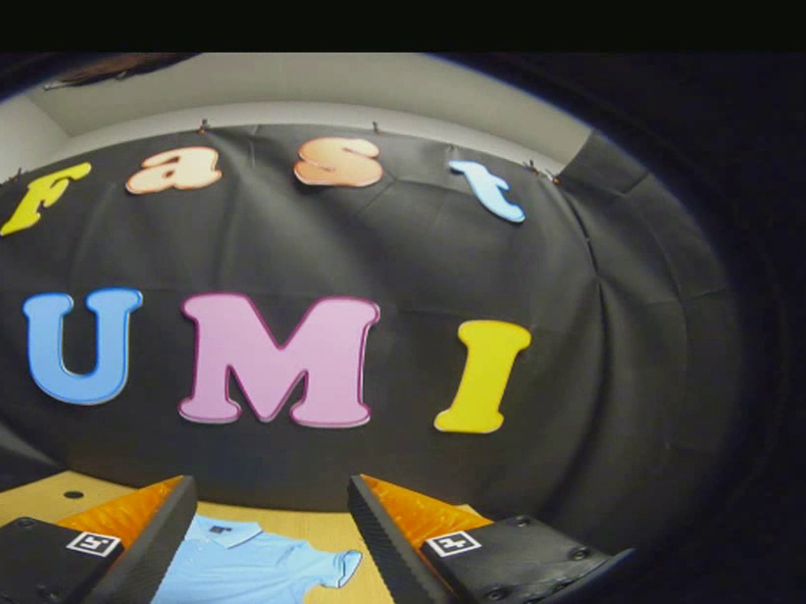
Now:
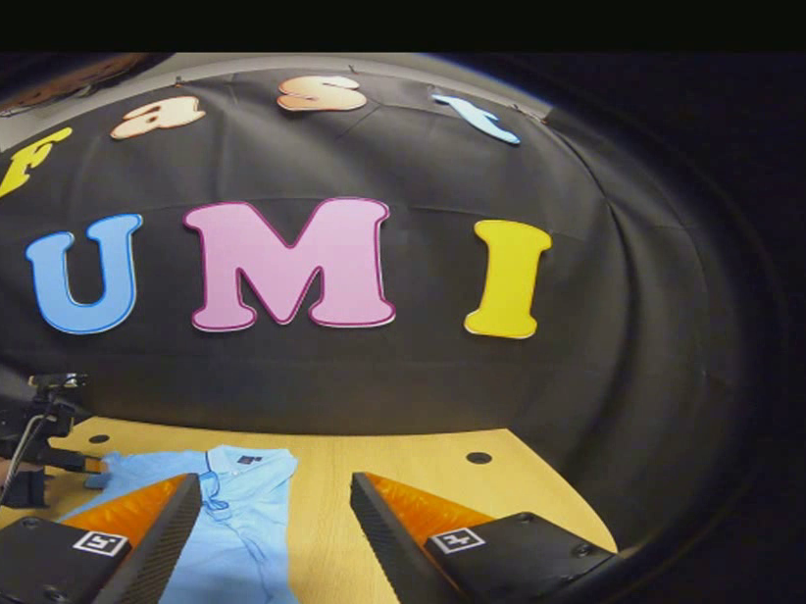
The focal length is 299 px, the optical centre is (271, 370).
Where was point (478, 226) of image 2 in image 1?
[462, 328]
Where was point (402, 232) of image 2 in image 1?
[389, 335]
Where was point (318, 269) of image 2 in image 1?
[303, 372]
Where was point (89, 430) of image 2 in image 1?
[65, 485]
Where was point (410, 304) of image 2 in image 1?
[385, 406]
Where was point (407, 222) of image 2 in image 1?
[395, 323]
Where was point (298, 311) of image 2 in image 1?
[280, 410]
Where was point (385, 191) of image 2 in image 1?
[380, 290]
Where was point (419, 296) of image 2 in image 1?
[395, 399]
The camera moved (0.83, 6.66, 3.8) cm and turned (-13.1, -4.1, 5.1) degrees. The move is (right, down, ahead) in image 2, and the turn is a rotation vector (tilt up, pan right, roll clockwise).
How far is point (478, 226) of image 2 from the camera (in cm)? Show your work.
Same point in image 1: (462, 328)
Lens distortion: too large to triangulate
Depth ≈ 35.4 cm
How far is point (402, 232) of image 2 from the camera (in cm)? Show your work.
Same point in image 1: (389, 335)
Lens distortion: too large to triangulate
Depth ≈ 39.8 cm
